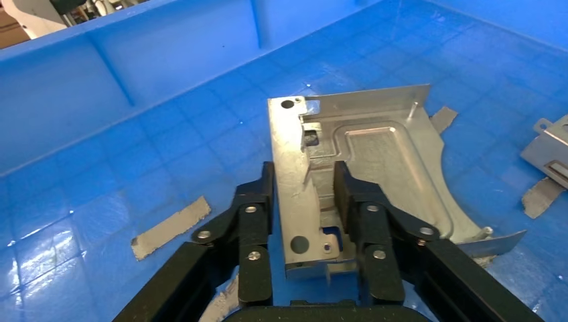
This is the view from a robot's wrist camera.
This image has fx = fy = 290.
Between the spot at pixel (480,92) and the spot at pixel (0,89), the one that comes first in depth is the spot at pixel (0,89).
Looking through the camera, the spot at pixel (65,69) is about 10 inches away.
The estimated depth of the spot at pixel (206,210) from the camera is 9 inches.
